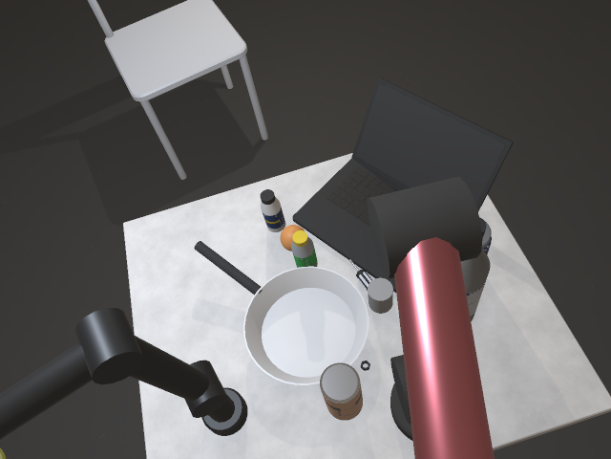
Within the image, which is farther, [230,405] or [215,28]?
[215,28]

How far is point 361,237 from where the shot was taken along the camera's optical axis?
3.698ft

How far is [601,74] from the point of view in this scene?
7.194 feet

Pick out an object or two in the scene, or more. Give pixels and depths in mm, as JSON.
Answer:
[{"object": "pan", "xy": [300, 320], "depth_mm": 1051}, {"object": "bottle", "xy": [272, 211], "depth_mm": 1112}]

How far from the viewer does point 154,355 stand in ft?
2.209

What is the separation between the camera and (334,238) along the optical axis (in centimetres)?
113.4

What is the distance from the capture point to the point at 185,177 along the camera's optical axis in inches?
85.67

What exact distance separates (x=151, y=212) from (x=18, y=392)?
5.053 feet

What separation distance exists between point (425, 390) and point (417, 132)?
0.702 metres

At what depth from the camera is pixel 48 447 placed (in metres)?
1.652

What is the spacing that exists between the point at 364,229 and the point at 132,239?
1.745 feet

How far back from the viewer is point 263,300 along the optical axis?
1.062 metres

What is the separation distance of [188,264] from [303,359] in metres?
0.341

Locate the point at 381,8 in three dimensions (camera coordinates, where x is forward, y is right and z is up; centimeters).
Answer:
(261.7, 37.5, 109.3)

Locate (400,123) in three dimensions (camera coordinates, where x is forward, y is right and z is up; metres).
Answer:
(1.142, 0.205, 0.228)

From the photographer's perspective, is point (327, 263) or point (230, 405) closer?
point (230, 405)

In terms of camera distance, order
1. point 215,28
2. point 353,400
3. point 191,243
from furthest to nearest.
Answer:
point 215,28 → point 191,243 → point 353,400

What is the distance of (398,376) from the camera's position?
2.577ft
